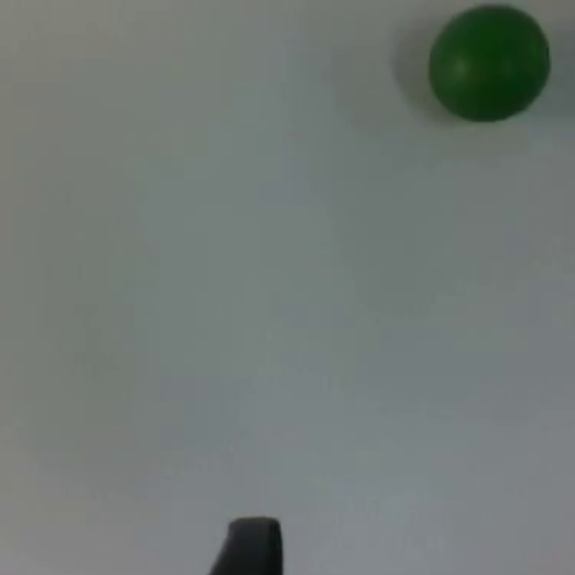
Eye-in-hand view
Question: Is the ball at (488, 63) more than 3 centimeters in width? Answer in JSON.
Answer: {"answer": true}

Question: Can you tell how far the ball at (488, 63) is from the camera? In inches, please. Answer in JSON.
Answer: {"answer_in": 13.2}

